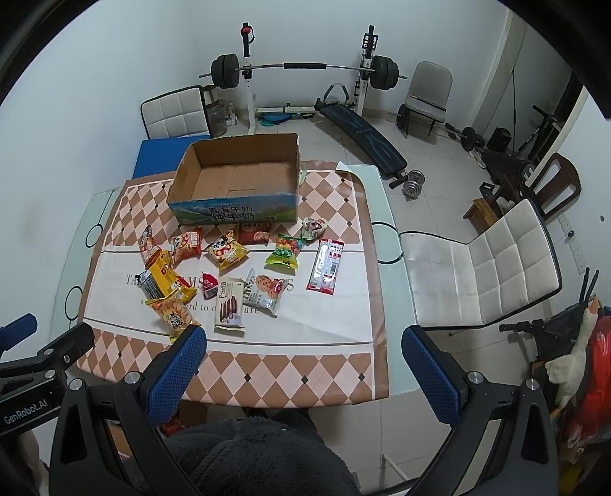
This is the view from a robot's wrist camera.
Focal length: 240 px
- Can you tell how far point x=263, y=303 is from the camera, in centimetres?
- 48.4 cm
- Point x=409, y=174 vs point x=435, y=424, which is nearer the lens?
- point x=435, y=424
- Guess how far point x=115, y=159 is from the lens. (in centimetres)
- 78.4 cm
